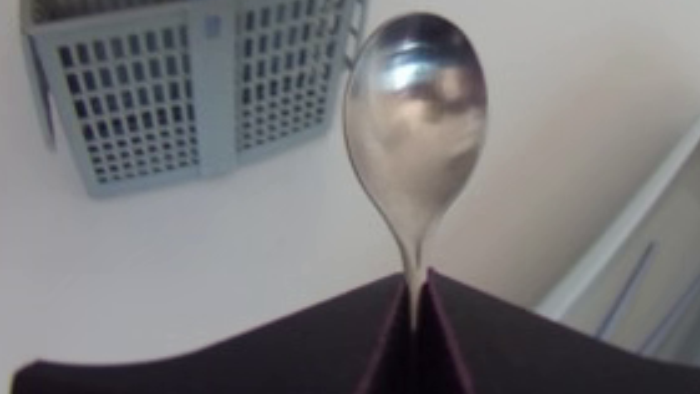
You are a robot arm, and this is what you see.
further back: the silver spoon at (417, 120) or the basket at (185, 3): the basket
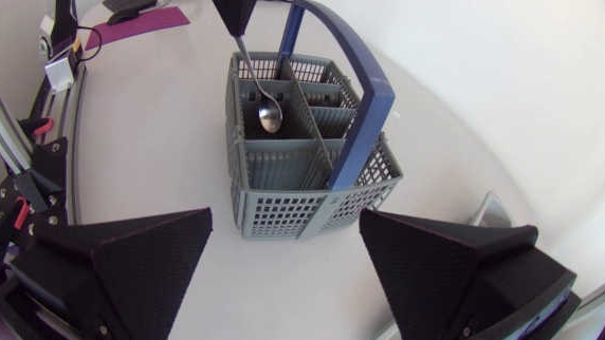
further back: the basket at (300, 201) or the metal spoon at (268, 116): the metal spoon
